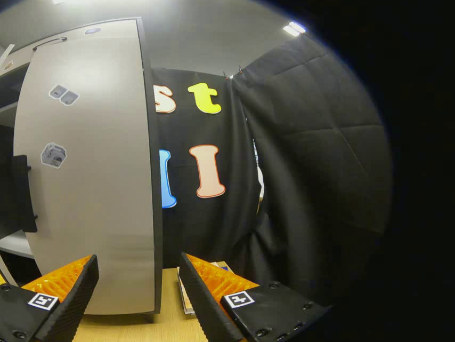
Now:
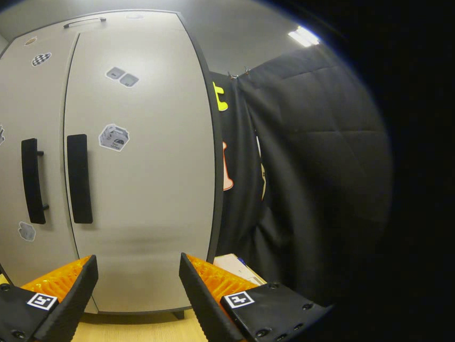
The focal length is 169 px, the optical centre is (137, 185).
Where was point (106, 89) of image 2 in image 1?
[48, 108]
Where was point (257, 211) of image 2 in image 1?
[253, 217]
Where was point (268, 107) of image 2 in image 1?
[262, 106]
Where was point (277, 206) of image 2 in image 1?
[273, 212]
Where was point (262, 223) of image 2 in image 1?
[259, 230]
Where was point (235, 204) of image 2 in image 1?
[229, 210]
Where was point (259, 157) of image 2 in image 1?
[256, 160]
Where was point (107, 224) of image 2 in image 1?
[54, 230]
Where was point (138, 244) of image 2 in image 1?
[82, 250]
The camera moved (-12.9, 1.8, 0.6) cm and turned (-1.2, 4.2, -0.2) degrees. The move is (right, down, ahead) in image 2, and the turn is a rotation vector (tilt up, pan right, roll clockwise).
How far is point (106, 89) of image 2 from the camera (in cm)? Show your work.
Same point in image 1: (48, 108)
Lens distortion: too large to triangulate
Depth by eye ≈ 23.7 cm
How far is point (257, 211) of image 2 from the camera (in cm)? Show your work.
Same point in image 1: (253, 217)
Lens distortion: too large to triangulate
Depth by eye ≈ 85.5 cm
